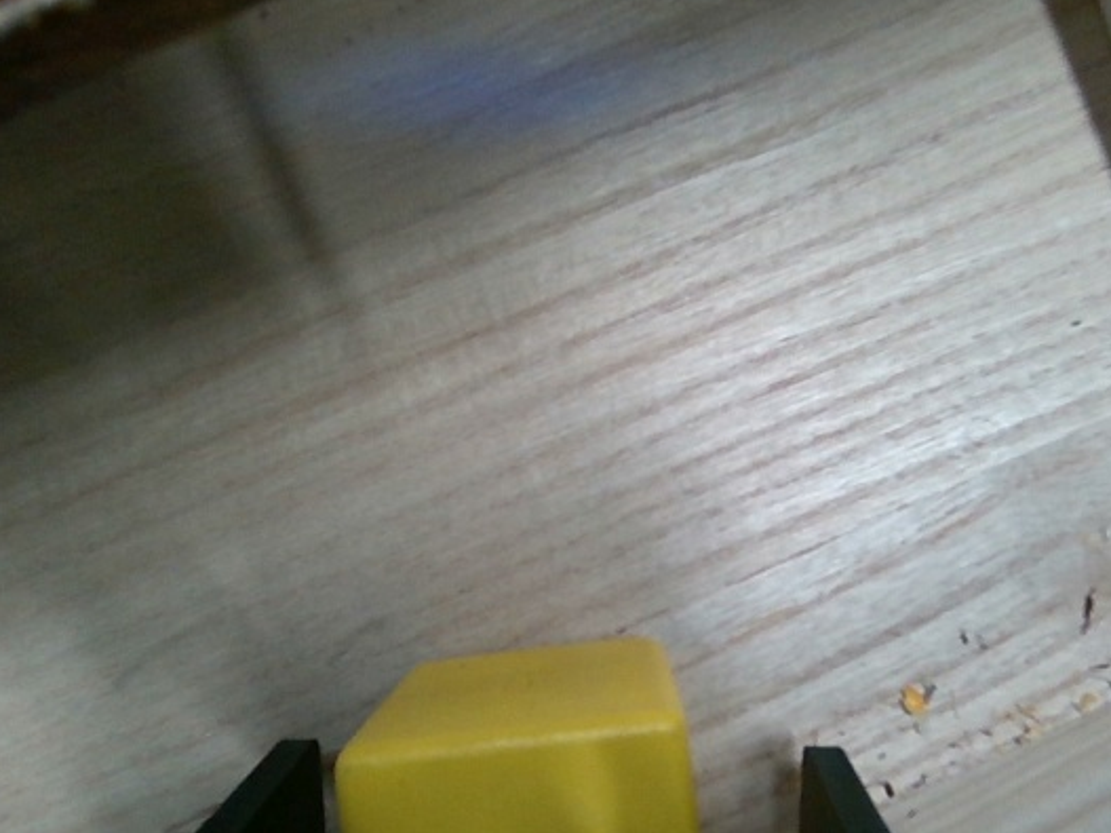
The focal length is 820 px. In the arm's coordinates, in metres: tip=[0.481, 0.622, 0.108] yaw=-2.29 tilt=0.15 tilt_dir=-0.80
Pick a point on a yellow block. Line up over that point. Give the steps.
Yellow block: at (517, 802)
Where the gripper would land: (569, 766)
Offset right in the image ~ -0.005 m
Offset up in the image ~ 0.013 m (measured in the arm's xy plane; from this camera angle, the point appears below the landing spot)
Image right, in the arm's axes = (cos(yaw), sin(yaw)) = (cos(-2.29), sin(-2.29)) = (-0.659, -0.752)
Image up, in the arm's axes = (-sin(yaw), cos(yaw)) = (0.752, -0.659)
Move = offset right * image right + offset up * image up = -0.005 * (-0.659, -0.752) + 0.013 * (0.752, -0.659) = (0.013, -0.005) m
Goal = tip + move = (0.481, 0.622) + (0.013, -0.005) = (0.494, 0.617) m
Length of the move = sqrt(0.013**2 + (-0.005)**2) = 0.014 m
Lined up before the move (within 0.02 m)? 0.014 < 0.02, so yes
